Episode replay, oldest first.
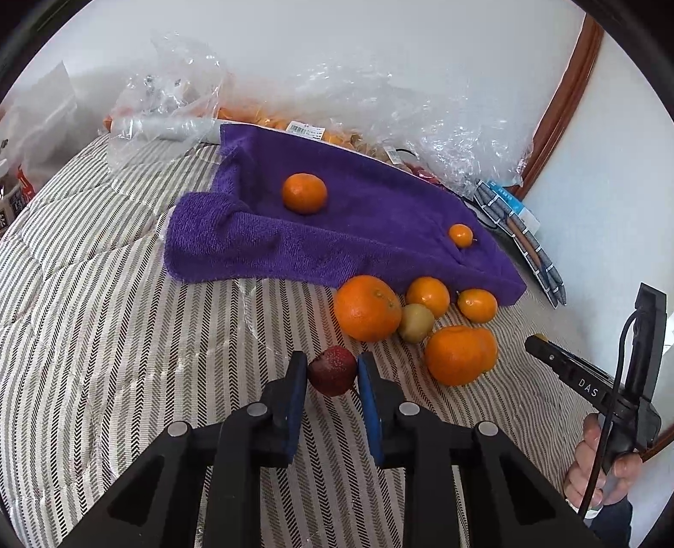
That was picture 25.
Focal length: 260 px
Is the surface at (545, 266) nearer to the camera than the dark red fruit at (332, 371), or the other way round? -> The dark red fruit at (332, 371).
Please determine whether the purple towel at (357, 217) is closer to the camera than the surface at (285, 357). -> No.
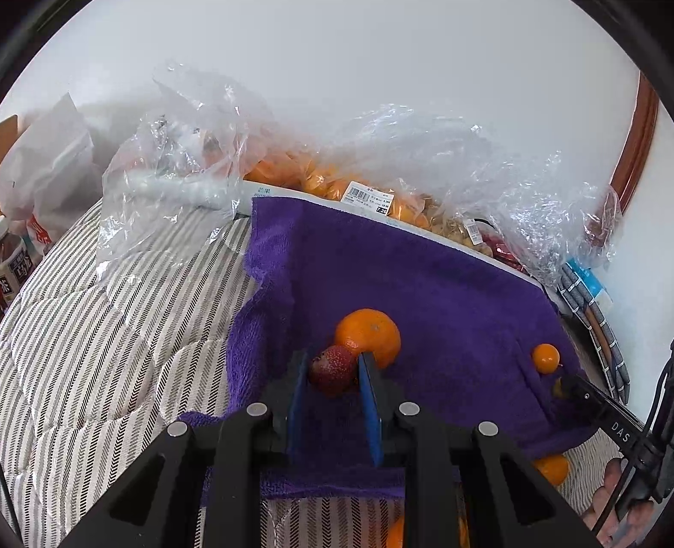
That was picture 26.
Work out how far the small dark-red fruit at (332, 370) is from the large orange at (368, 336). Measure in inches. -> 1.5 inches.
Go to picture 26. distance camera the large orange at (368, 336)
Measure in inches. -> 5.6 inches.
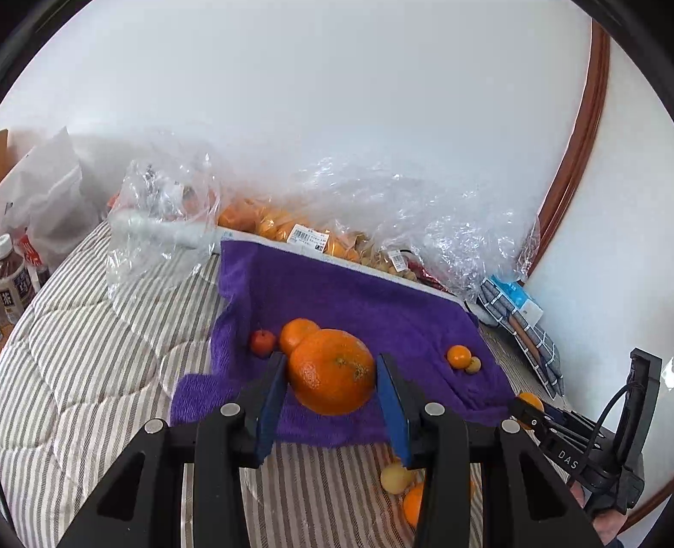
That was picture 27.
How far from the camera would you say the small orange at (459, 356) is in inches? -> 11.6 inches.
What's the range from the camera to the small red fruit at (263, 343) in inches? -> 8.2 inches.
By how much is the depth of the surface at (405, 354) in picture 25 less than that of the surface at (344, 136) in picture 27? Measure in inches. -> 9.7 inches.
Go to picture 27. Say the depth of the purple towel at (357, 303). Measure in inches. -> 13.2 inches.
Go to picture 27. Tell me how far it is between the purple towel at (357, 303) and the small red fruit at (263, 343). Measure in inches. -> 6.1 inches.
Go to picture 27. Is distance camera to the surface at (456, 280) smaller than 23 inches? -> Yes.
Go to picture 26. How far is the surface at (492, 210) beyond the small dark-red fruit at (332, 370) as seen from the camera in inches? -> 8.3 inches.
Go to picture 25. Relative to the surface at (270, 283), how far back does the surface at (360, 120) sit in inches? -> 9.8 inches.
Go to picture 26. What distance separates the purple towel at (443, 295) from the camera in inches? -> 9.4 inches.
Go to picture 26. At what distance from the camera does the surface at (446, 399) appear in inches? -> 6.1 inches.
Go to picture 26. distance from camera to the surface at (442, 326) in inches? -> 8.1 inches.
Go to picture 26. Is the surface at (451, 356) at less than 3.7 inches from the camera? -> No.
